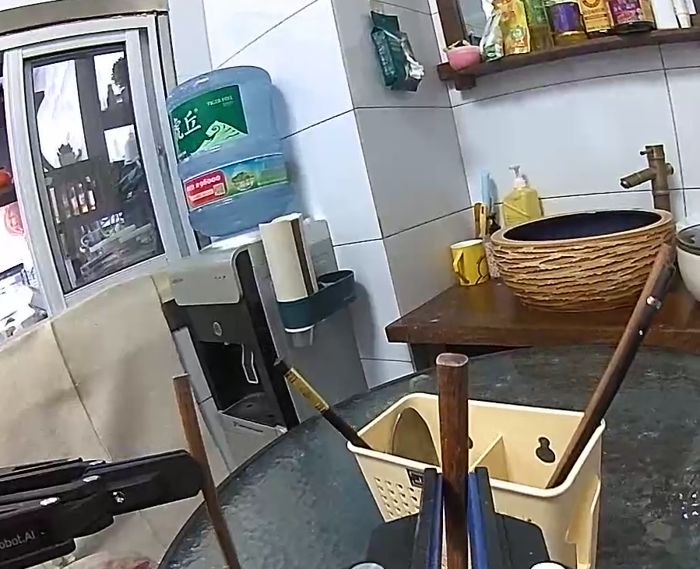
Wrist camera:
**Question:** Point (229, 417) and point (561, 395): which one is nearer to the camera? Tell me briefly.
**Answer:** Between point (229, 417) and point (561, 395), the one closer to the camera is point (561, 395).

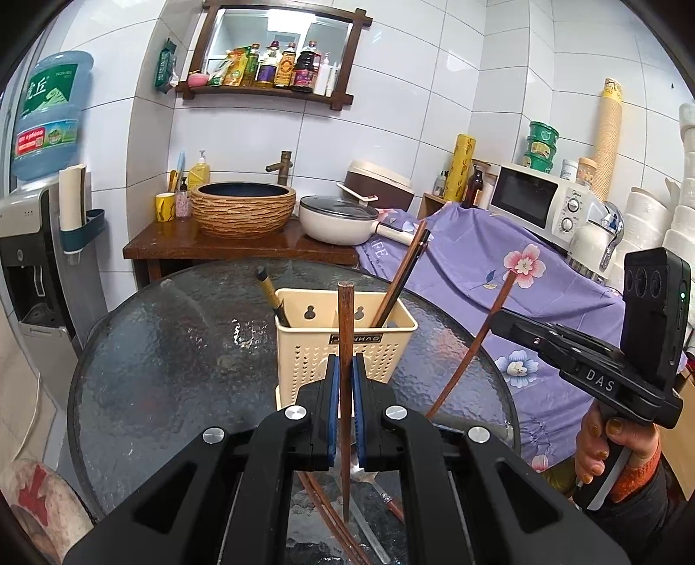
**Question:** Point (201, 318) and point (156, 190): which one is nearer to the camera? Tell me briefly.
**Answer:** Between point (201, 318) and point (156, 190), the one closer to the camera is point (201, 318).

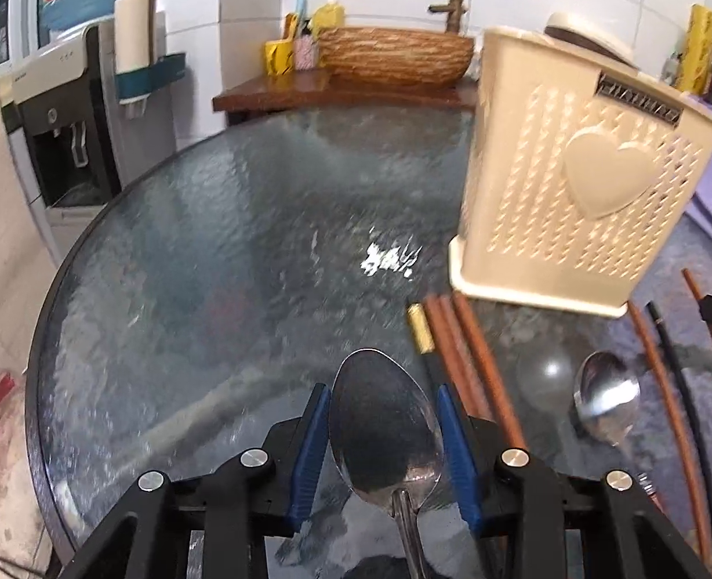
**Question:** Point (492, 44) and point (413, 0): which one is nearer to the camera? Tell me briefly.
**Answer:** Between point (492, 44) and point (413, 0), the one closer to the camera is point (492, 44).

